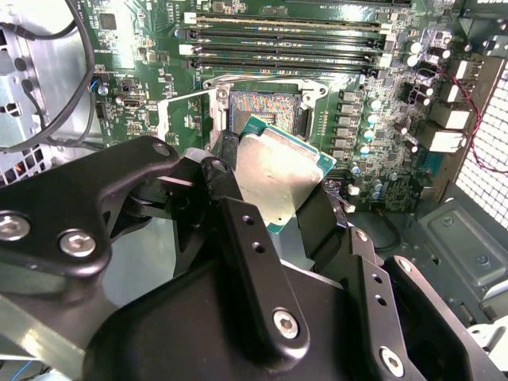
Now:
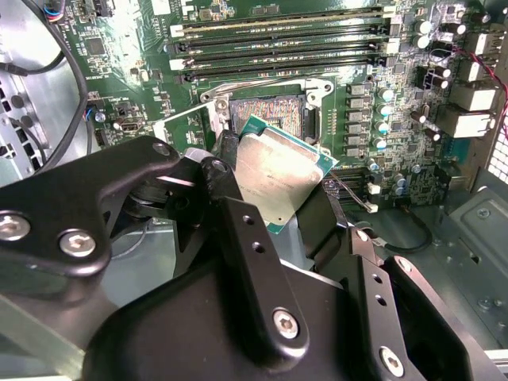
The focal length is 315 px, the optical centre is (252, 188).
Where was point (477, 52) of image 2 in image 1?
[457, 77]
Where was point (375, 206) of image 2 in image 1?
[353, 207]
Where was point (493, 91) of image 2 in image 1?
[467, 113]
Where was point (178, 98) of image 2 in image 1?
[181, 82]
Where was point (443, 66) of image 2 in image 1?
[427, 85]
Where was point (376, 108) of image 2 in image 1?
[364, 116]
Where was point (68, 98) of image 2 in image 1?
[73, 67]
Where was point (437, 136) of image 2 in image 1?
[415, 148]
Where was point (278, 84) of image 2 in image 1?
[277, 81]
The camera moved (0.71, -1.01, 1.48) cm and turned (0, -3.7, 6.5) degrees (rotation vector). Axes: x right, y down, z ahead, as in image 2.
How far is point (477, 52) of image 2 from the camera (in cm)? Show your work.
In image 1: (457, 77)
Lens distortion: small
With the camera's turn undone = (457, 77) rotated by (0, 3.7, -6.5) degrees = (472, 47)
Shift in x = 472 - 477 = -5 px, too small to triangulate
Depth ≈ 21.7 cm
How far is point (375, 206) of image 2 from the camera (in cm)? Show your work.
In image 1: (353, 207)
Lens distortion: small
With the camera's turn undone = (353, 207) rotated by (0, 3.7, -6.5) degrees = (377, 194)
Shift in y = 194 - 206 = -12 px
Pixels from centre = 194 - 188 = 6 px
Depth = (focal length × move down - pixels from centre × move ahead) / shift = (315 × (-1.01) - 6 × 1.48) / (-12) = (-318.15 - 8.88) / (-12) = -327.03 / (-12) = 27.3 cm
